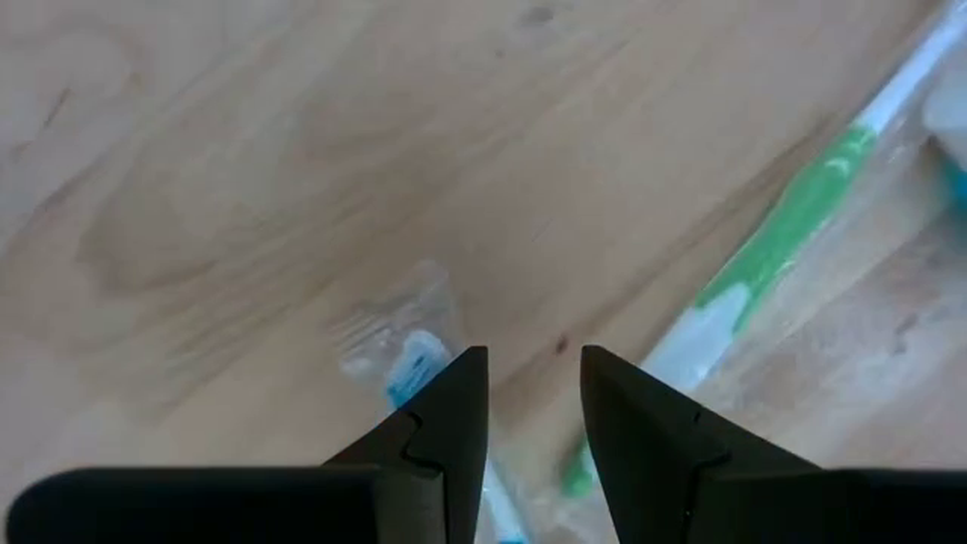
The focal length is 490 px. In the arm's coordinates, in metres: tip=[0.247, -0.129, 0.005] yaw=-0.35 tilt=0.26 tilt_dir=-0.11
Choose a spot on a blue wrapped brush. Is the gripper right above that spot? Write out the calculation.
Blue wrapped brush: pixel (404, 363)
Where the gripper would land: (516, 341)
Gap right in the image ≈ -0.027 m
Gap up in the image ≈ -0.004 m
Image right, in the arm's axes = (cos(yaw), sin(yaw)) = (cos(-0.35), sin(-0.35)) = (0.939, -0.343)
Image up, in the arm's axes = (-sin(yaw), cos(yaw)) = (0.343, 0.939)
Move = gap right · image right + gap up · image up = -0.027 · (0.939, -0.343) + (-0.004) · (0.343, 0.939) = (-0.027, 0.006) m
New position = tip + move = (0.247, -0.129) + (-0.027, 0.006) = (0.220, -0.123) m
Distance to move = √((-0.027)² + 0.006²) = 0.028 m
Lined up (within 0.02 m)? 0.028 ≥ 0.02, so no
